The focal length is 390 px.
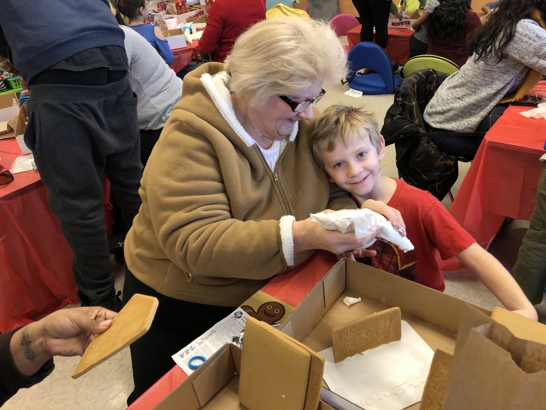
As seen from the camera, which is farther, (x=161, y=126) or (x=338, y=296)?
(x=161, y=126)

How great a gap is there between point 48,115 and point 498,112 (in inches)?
98.3

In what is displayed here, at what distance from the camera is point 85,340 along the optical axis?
3.44 ft

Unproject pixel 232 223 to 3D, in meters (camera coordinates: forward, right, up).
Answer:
(1.07, -0.11, -0.05)

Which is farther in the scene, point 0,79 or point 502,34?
point 0,79

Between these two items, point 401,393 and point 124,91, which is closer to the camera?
point 401,393

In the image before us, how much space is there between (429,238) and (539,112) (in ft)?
4.53

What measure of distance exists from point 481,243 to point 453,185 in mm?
1019

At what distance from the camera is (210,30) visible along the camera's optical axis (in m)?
3.69

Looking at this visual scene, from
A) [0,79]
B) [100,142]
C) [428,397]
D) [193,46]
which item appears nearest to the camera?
[428,397]

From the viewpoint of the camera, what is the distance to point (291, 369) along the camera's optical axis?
0.67 meters

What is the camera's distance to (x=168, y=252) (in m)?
1.10

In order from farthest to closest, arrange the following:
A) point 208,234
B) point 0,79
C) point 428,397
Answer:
point 0,79 > point 208,234 > point 428,397

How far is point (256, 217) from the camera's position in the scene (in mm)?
1201

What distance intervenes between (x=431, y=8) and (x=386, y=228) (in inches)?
167

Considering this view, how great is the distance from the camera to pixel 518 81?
2.36 m

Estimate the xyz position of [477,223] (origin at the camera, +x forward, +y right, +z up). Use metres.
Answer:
(2.16, 1.14, -0.11)

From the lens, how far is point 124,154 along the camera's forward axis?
82.6 inches

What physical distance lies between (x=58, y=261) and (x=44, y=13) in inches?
53.6

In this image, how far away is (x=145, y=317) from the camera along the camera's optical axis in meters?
0.78

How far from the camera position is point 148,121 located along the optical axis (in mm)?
2576

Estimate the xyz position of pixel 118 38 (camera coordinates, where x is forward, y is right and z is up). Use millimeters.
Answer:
(1811, -727, 780)

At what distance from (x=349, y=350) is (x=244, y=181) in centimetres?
55
